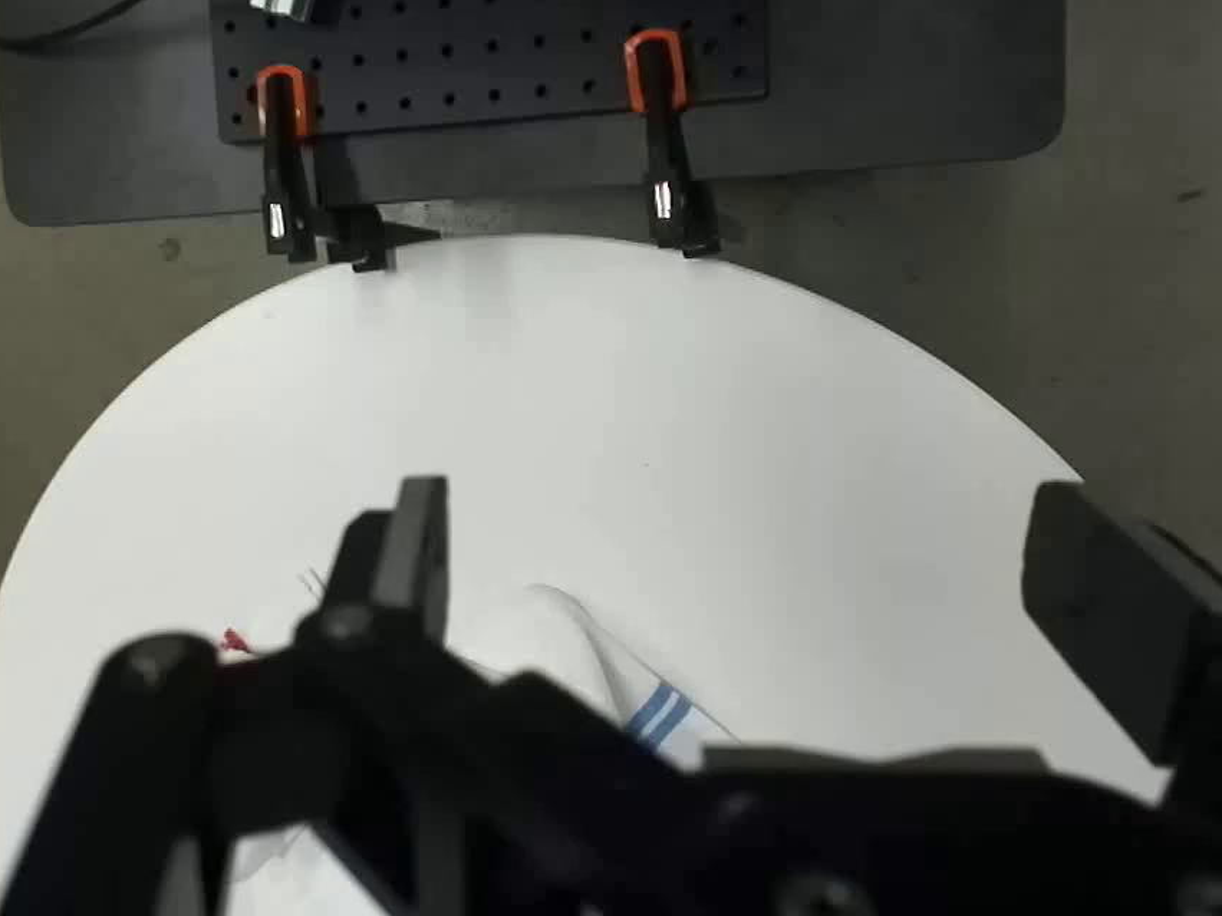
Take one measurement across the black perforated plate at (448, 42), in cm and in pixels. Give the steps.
Real size ≈ 30.3 cm
Edge pixels: (211, 13), (765, 2)
Size in the image = √((765 - 211)² + (13 - 2)²) = 554 px
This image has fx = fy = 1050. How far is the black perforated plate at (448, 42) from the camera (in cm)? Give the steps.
Depth = focal length · real size / size in the image = 1050 · 30.3 / 554 = 57.4 cm
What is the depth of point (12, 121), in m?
0.645
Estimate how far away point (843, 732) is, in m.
0.680
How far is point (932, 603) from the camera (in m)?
0.645
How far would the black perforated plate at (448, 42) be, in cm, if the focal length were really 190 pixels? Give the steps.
Depth = focal length · real size / size in the image = 190 · 30.3 / 554 = 10.4 cm
